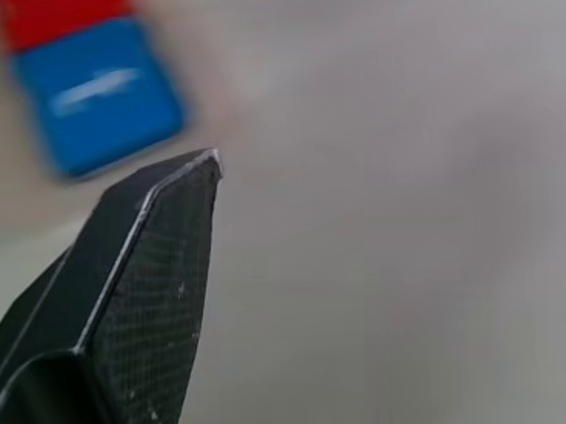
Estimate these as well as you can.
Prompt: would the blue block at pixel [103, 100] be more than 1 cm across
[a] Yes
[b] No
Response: [a]

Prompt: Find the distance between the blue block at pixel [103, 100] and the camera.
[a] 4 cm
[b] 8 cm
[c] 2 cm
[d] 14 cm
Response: [d]

